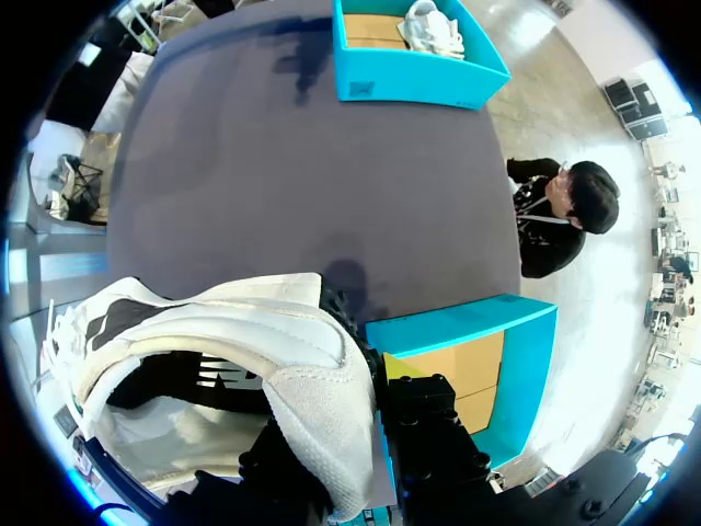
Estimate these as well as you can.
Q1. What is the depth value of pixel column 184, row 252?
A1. 13.1 inches

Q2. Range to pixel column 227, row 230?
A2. 13.5 inches

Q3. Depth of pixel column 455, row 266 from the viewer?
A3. 15.5 inches

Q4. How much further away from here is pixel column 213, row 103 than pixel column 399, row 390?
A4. 9.2 inches

